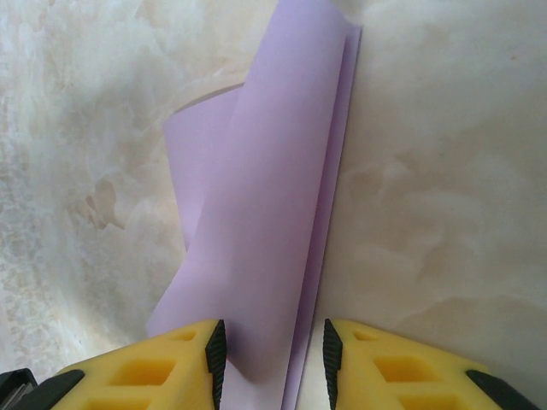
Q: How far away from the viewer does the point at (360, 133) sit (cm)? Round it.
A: About 8cm from the camera.
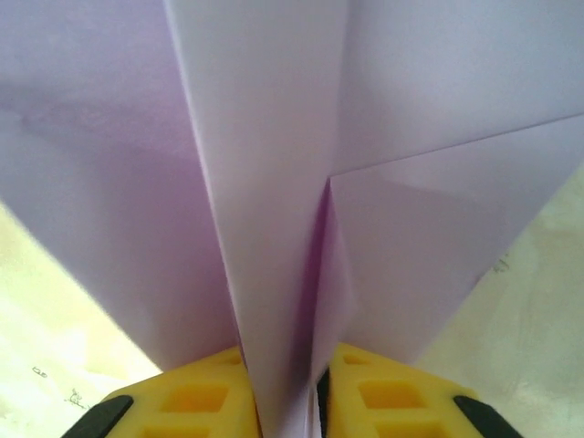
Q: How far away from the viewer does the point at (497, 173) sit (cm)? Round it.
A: About 8cm from the camera.
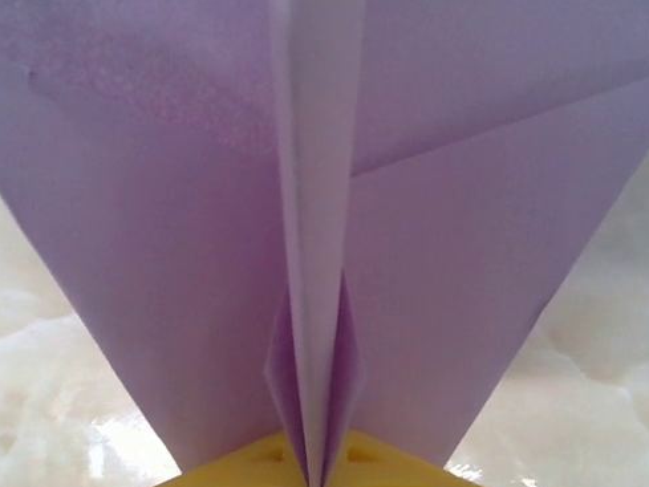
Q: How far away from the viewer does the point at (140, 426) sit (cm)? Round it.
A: About 11cm from the camera.
